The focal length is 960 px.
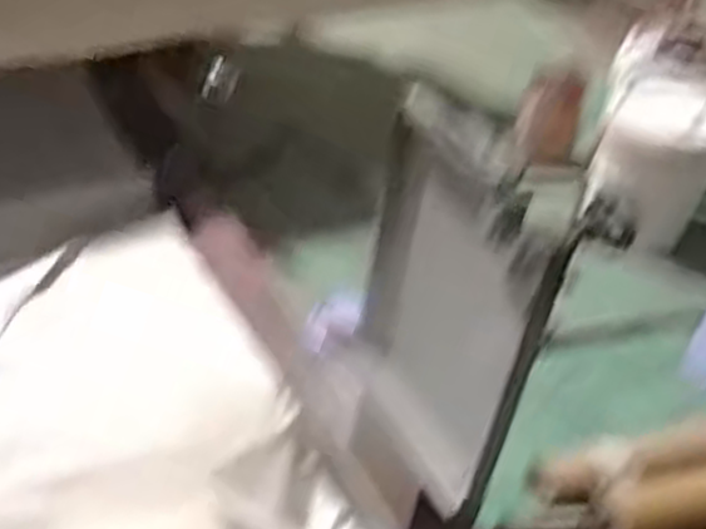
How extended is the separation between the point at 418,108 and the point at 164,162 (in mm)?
1164

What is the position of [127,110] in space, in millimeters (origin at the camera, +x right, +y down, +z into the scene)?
(-576, -389, 2442)

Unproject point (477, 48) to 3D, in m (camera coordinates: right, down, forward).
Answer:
(0.327, -0.581, 2.755)

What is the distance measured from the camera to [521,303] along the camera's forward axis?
1329mm

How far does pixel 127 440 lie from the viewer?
6.250ft

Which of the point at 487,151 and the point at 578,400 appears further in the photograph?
the point at 578,400

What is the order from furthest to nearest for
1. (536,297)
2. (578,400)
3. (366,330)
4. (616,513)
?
1. (578,400)
2. (616,513)
3. (366,330)
4. (536,297)

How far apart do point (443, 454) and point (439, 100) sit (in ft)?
1.853

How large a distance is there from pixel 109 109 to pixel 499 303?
55.35 inches

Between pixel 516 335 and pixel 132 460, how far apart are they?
87.8 cm

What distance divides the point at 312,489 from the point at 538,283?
74.3cm

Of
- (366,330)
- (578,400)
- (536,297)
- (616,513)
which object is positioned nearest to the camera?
(536,297)

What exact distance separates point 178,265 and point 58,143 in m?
0.463

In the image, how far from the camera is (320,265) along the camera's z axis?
8.367 ft

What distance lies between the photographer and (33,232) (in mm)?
2438

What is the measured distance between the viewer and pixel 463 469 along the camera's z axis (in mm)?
1556

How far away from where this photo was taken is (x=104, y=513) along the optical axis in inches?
67.90

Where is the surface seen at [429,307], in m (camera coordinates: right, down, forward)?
(0.119, 0.071, 1.564)

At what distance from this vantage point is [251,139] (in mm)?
2513

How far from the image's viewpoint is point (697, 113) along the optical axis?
8.485 ft

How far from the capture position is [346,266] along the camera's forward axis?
256.0cm

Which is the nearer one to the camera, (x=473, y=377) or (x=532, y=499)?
(x=473, y=377)

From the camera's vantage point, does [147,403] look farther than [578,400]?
No
